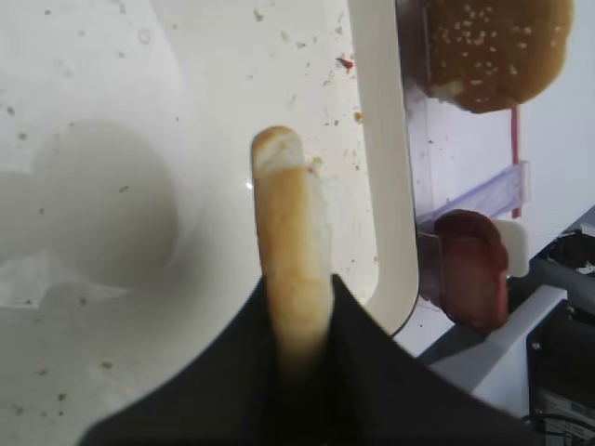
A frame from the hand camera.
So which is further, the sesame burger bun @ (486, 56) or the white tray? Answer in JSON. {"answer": "sesame burger bun"}
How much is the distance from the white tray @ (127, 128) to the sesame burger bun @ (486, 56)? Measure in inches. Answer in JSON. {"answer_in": 7}
